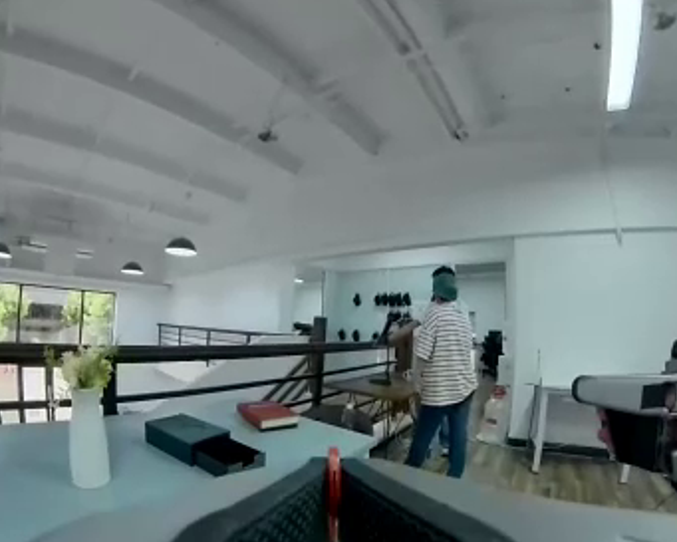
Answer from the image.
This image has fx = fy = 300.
[request] Between the point at <364, 417> and the point at <471, 437>, what's closest to the camera?
[reply] That would be the point at <364, 417>.
[request] Do you think the point at <80, 271> or the box seen at <199, 443> is closer to the camera?
[reply] Pretty sure it's the box seen at <199, 443>.
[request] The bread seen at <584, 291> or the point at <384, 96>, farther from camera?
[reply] I can't tell, because I don't see any bread.
[request] between the point at <298, 126> and the point at <263, 346> which is further from camera
[reply] the point at <298, 126>
